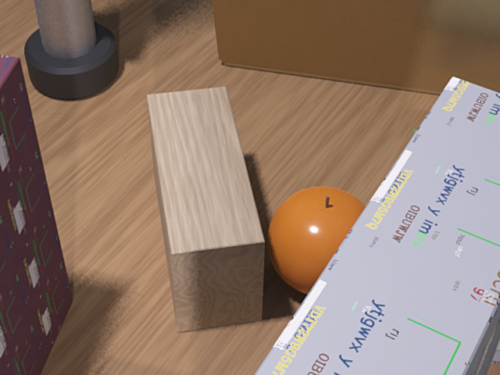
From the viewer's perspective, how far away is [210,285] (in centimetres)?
58.3

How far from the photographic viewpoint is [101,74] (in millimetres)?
774

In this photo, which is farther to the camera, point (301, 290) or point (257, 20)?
point (257, 20)

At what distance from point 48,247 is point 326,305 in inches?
13.01

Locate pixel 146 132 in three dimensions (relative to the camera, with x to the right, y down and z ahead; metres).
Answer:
(-0.088, -0.047, 0.754)

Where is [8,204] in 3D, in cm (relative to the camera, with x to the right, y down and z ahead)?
(-13.4, 0.9, 49.2)

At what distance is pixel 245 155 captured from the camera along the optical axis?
73.7 cm

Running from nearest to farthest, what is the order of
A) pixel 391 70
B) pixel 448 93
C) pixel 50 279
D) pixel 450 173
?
pixel 450 173
pixel 448 93
pixel 50 279
pixel 391 70

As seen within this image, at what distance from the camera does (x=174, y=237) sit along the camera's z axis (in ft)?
1.842

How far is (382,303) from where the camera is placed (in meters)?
0.271

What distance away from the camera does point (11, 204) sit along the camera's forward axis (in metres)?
0.495

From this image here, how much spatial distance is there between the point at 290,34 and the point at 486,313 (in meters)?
0.519

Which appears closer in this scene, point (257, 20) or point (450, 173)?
point (450, 173)

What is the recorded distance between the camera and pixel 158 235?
67.6 centimetres

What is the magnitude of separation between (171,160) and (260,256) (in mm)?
95

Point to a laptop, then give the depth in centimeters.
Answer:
[365,40], 74.5 centimeters

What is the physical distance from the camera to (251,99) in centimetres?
78.6

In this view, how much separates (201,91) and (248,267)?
15.2cm
